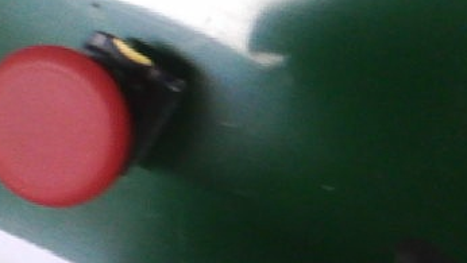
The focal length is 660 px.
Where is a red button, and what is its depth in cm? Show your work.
Position in the image: (51, 111)
Opposite edges: (52, 46), (52, 205)
Span in the image = 205 - 46 = 159 px
Real span ≈ 3.6 cm
Distance from the camera = focal length × real span / span in the image = 660 × 3.6 / 159 = 14.9 cm
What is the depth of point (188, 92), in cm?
22.5
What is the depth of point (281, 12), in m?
0.22
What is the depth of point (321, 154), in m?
0.22
